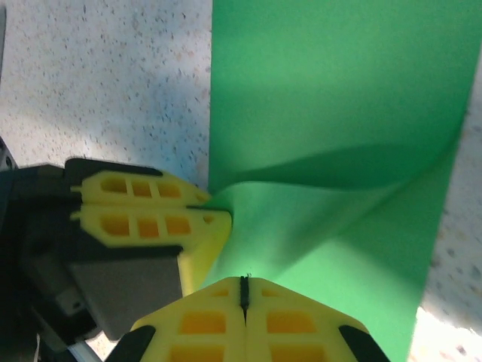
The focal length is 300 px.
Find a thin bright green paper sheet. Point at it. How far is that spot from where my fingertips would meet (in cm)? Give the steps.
Where the fingertips would meet: at (246, 293), depth ≈ 9.3 cm
Thin bright green paper sheet: at (339, 97), depth ≈ 10.2 cm
Ahead = object depth - fingertip depth = 10.2 - 9.3 = 0.9 cm
Right of the fingertips ≈ 3.2 cm
Down from the fingertips ≈ -6.5 cm
Straight-line distance = √(ahead² + right² + down²) = √(0.9² + 3.2² + (-6.5)²) = 7.3 cm
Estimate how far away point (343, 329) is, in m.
0.061
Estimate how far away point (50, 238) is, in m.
0.092
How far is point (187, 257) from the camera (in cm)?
10.4
